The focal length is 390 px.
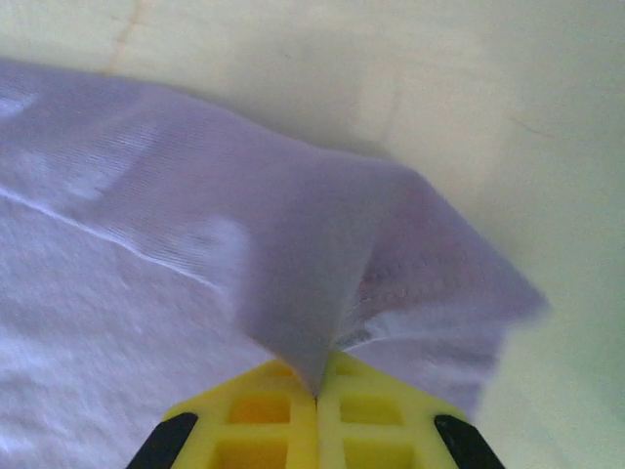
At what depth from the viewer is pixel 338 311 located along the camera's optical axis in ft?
0.338

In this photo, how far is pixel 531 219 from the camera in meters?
0.107

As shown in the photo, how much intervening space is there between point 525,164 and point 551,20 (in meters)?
0.034

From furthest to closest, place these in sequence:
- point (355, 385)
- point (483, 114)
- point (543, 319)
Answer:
point (543, 319) > point (483, 114) > point (355, 385)

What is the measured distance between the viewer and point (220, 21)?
0.088m

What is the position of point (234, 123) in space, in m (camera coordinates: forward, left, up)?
(0.095, 0.019, 0.028)

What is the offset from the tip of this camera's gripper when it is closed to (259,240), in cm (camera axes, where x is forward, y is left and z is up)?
(0.5, 1.5, 3.2)

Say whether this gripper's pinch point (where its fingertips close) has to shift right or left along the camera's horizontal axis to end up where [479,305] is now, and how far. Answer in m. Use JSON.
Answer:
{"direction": "right", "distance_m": 0.047}

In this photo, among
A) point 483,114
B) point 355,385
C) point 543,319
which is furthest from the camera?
point 543,319

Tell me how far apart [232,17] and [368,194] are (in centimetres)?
5.3

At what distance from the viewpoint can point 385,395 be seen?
2.77 inches

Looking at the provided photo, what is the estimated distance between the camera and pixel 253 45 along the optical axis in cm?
9.0

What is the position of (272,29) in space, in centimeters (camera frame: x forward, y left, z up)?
(8.9, 0.9, 4.8)

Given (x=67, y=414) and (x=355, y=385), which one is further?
(x=67, y=414)

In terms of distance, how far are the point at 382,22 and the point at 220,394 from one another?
0.087 m

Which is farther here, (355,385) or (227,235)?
(227,235)

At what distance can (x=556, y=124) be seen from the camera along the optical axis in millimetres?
98

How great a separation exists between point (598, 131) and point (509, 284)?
46mm

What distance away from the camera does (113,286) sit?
0.111 metres

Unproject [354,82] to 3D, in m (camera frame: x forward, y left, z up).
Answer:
(0.093, -0.011, 0.037)

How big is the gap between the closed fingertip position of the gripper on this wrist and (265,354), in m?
0.031

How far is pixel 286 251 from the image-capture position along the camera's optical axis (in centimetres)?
10.0

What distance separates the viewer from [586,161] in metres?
0.101

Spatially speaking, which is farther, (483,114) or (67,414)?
(67,414)

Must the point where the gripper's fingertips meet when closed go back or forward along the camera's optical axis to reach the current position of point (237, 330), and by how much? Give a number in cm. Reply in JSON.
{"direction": "forward", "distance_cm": 2.0}

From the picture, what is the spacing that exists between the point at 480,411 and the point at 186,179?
122mm

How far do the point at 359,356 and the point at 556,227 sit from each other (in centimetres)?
6.8
